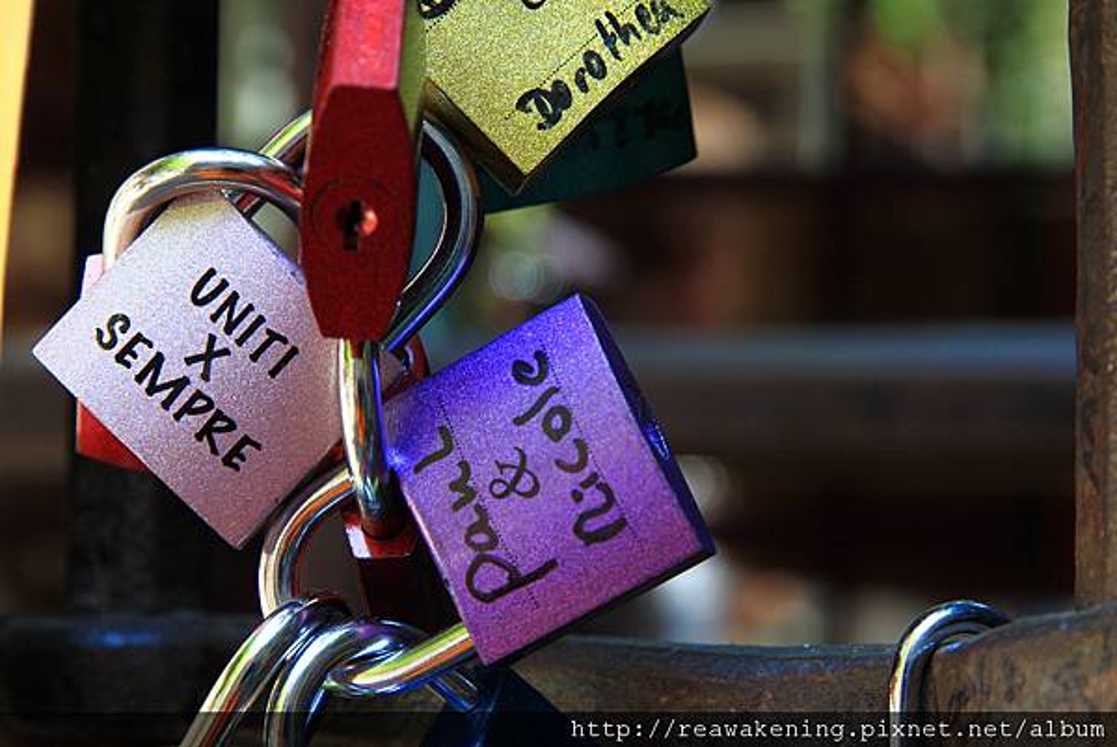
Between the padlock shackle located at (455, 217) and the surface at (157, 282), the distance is 0.043 meters.
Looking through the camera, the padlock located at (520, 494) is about 0.341 meters away.
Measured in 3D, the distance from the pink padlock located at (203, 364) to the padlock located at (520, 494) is 0.052 meters.
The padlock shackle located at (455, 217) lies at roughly 0.365 meters from the camera.
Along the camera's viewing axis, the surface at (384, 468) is 0.347 meters out.
